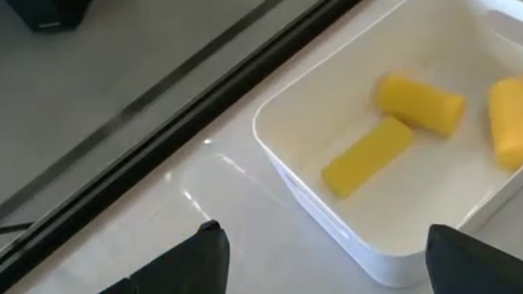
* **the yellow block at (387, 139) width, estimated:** 27 mm
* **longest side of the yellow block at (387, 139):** 76 mm
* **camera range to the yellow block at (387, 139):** 327 mm
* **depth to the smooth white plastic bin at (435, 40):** 342 mm
